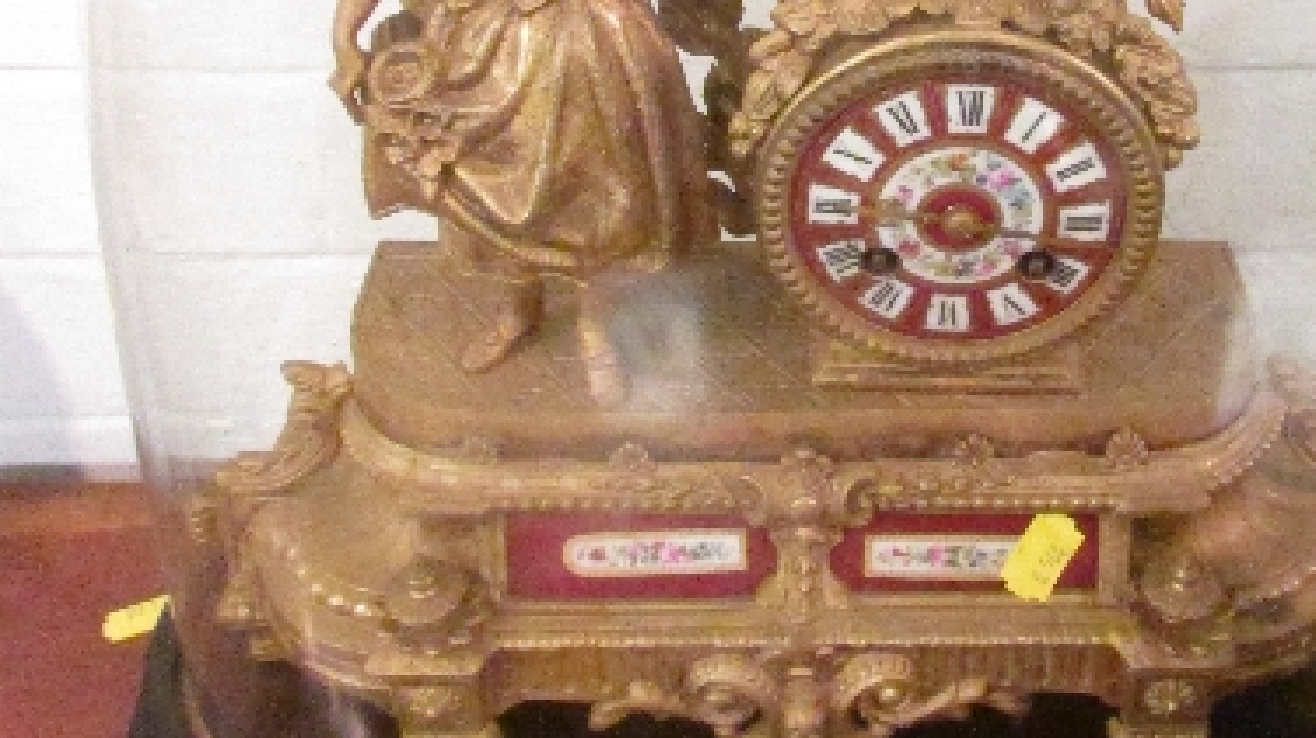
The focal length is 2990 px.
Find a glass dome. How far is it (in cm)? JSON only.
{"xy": [862, 54], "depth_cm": 70.8}
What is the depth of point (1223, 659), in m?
0.771
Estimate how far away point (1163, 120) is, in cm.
71.9
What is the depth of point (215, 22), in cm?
82.0
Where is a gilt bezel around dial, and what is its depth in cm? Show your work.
Location: (960, 197)
Endpoints: (757, 204), (1163, 183)
Size in the image = √((1163 − 757)² + (204 − 183)²) = 407 px
Actual size ≈ 9.9 cm
Distance from the camera = focal length × actual size / size in the image = 2990 × 9.9 / 407 = 72.7 cm
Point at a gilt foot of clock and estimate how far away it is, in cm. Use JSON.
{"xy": [796, 529], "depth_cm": 75.6}
